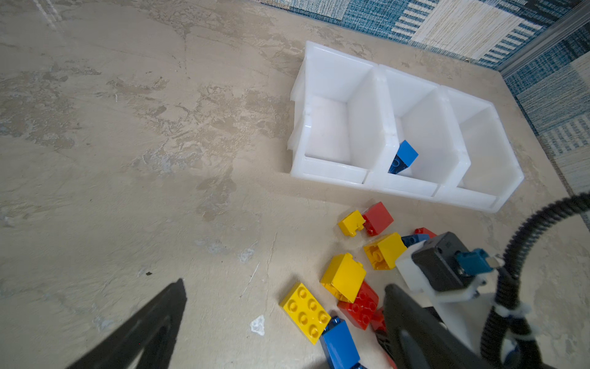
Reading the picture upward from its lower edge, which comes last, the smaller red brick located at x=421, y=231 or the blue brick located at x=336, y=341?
the smaller red brick
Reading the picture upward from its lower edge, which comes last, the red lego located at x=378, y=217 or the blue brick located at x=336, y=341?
the red lego
